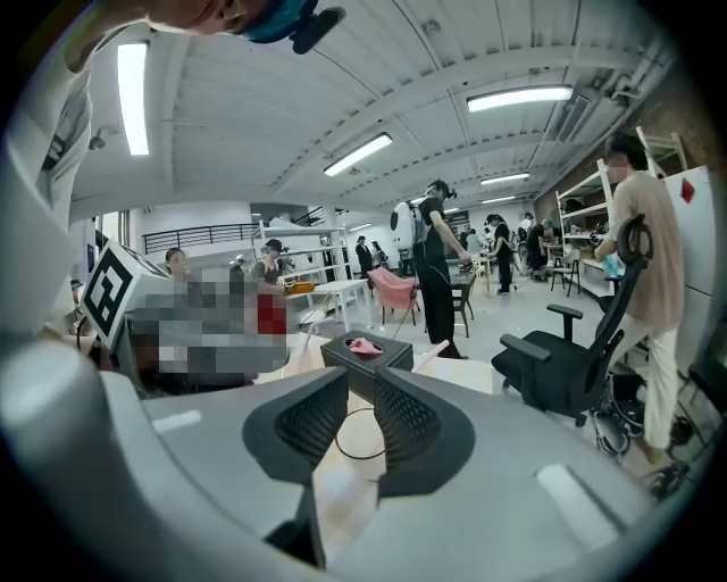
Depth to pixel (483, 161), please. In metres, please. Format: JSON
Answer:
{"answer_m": 2.962}
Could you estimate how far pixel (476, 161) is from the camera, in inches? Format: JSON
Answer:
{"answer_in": 117.6}
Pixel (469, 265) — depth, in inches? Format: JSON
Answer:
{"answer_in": 51.4}
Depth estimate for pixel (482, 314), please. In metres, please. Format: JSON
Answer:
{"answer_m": 2.271}
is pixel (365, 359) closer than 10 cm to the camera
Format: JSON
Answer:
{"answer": false}
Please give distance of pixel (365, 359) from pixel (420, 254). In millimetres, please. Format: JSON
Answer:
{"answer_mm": 1296}
